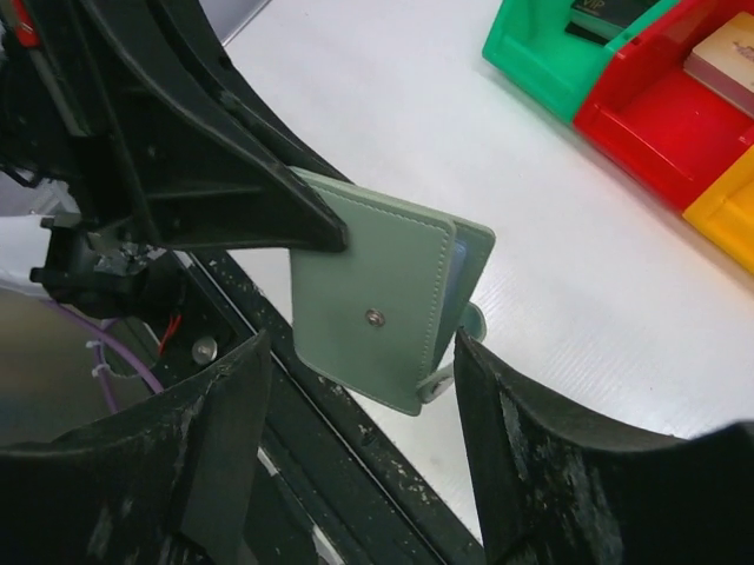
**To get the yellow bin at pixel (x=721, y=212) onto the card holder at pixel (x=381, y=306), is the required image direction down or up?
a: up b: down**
b

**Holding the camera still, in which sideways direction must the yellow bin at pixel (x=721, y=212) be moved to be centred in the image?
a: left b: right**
a

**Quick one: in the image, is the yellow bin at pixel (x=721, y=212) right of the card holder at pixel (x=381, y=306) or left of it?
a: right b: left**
a

